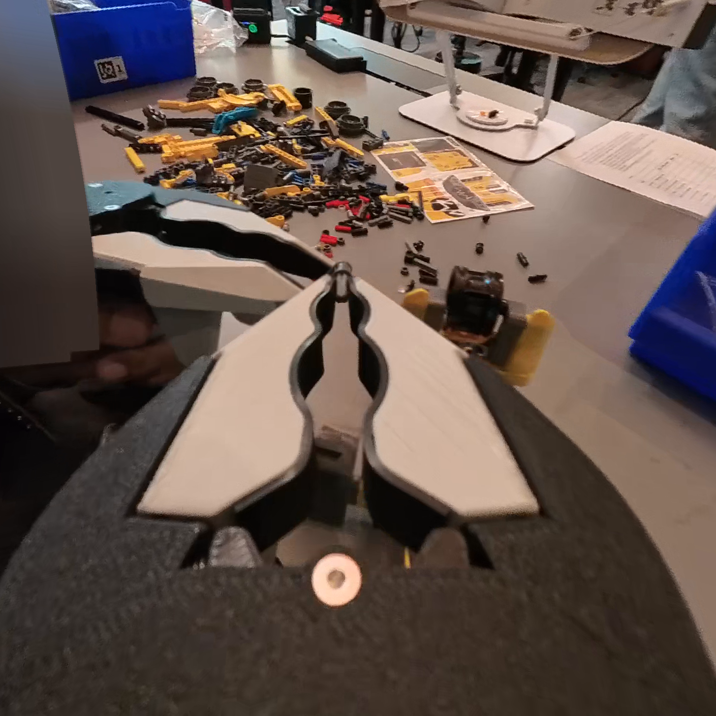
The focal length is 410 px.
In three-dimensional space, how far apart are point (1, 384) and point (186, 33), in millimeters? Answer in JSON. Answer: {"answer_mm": 634}
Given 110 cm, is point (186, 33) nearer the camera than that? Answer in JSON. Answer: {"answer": true}
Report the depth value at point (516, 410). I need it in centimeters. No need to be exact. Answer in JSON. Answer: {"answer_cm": 9}
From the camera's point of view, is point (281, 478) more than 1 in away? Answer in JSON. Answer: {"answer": true}
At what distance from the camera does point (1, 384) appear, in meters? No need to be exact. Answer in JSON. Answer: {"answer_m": 0.23}
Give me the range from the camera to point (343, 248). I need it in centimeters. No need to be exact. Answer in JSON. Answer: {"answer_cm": 38}
